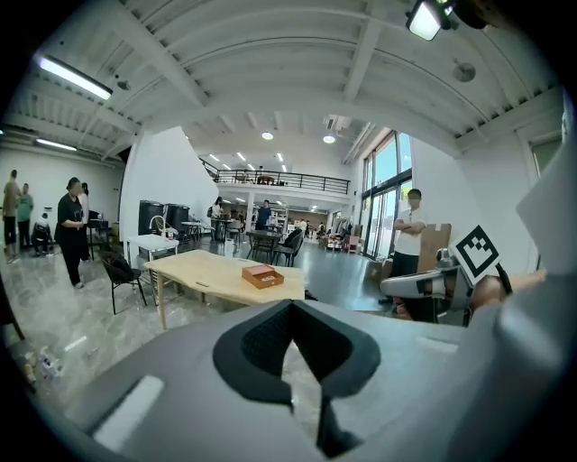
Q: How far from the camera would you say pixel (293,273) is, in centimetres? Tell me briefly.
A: In this image, the depth of pixel (293,273) is roughly 131.1 cm.
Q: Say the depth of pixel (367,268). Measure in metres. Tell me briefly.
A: Along the camera's viewing axis, pixel (367,268) is 2.643 m out.
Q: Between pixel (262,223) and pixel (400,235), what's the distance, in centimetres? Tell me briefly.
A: The distance of pixel (262,223) from pixel (400,235) is about 431.8 cm.
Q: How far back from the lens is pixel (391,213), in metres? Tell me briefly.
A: From where the picture was taken, pixel (391,213) is about 3.557 m away.
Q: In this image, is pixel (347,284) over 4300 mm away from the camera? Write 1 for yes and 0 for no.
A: 0
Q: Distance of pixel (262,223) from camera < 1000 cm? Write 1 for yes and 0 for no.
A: 1
